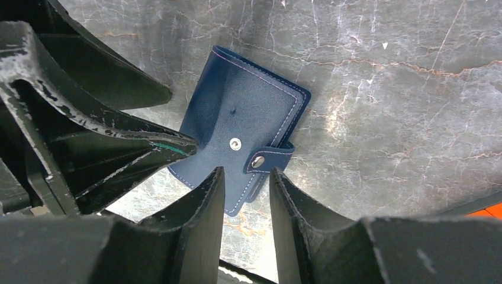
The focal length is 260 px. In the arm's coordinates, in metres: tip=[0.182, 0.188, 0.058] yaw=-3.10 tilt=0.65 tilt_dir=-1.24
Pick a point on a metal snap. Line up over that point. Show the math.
Metal snap: at (258, 161)
Going straight down, the gripper lands at: (252, 161)
Offset right in the image ≈ 0.003 m
Offset up in the image ≈ -0.001 m
Image right, in the arm's axes = (cos(yaw), sin(yaw)) = (cos(-3.10), sin(-3.10)) = (-0.999, -0.042)
Image up, in the arm's axes = (-sin(yaw), cos(yaw)) = (0.042, -0.999)
Move = offset right × image right + offset up × image up = 0.003 × (-0.999, -0.042) + (-0.001) × (0.042, -0.999) = (-0.003, 0.001) m
Target = tip + move = (0.182, 0.188) + (-0.003, 0.001) = (0.179, 0.189) m
Length of the move = √((-0.003)² + 0.001²) = 0.003 m
Lined up already (within 0.02 m)? 0.003 < 0.02, so yes
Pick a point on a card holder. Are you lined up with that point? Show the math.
Card holder: at (248, 105)
Going straight down, the gripper lands at: (252, 161)
Offset right in the image ≈ -0.007 m
Offset up in the image ≈ 0.034 m
Image right, in the arm's axes = (cos(yaw), sin(yaw)) = (cos(-3.10), sin(-3.10)) = (-0.999, -0.042)
Image up, in the arm's axes = (-sin(yaw), cos(yaw)) = (0.042, -0.999)
Move = offset right × image right + offset up × image up = -0.007 × (-0.999, -0.042) + 0.034 × (0.042, -0.999) = (0.008, -0.034) m
Target = tip + move = (0.182, 0.188) + (0.008, -0.034) = (0.190, 0.154) m
Length of the move = √(0.008² + (-0.034)²) = 0.035 m
Lined up (within 0.02 m)? 0.035 ≥ 0.02, so no
